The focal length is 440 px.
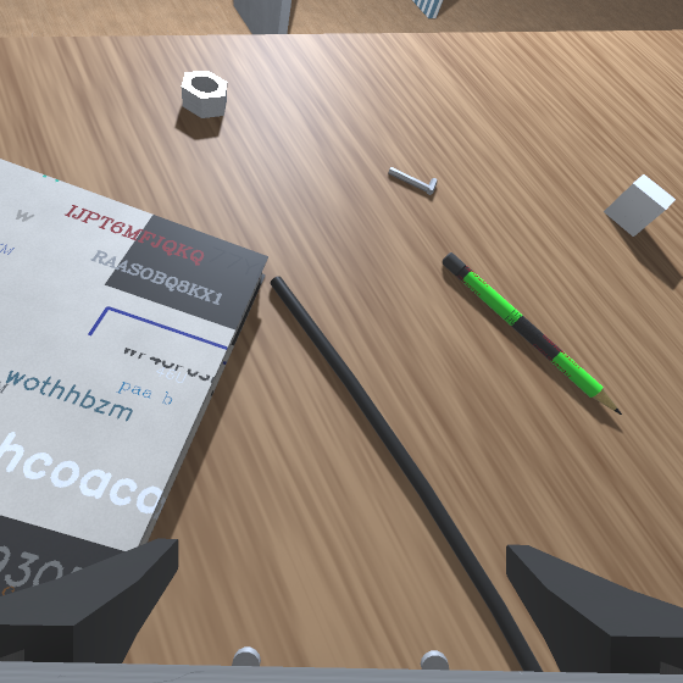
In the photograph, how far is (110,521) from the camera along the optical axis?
150 mm

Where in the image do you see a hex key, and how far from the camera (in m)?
(415, 181), 0.297 m

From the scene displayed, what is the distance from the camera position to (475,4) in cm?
220.2

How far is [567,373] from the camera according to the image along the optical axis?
248mm

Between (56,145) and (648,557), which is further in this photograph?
(56,145)

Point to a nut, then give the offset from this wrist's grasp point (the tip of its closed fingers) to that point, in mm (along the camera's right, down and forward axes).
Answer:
(200,100), offset (-86, -215, 129)

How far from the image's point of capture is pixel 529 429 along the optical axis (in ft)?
0.75

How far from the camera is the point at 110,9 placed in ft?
4.75

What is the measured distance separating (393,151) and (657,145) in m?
0.29

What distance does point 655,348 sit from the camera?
0.929ft

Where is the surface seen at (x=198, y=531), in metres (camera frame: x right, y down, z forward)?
(-0.055, 0.073, 0.169)

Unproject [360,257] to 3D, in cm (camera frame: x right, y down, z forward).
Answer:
(1.1, -4.9, 25.7)

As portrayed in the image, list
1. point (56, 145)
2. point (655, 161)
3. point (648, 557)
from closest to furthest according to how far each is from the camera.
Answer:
1. point (648, 557)
2. point (56, 145)
3. point (655, 161)

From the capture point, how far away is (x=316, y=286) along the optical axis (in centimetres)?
23.9

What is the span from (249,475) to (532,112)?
38.9 centimetres

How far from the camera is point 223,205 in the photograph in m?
0.25

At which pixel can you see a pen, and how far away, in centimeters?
[528, 331], 25.2 centimeters

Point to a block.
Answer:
[639, 205]

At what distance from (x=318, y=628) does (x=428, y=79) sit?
39.6 cm

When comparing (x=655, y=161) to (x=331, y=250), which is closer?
(x=331, y=250)

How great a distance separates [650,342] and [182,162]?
0.31m
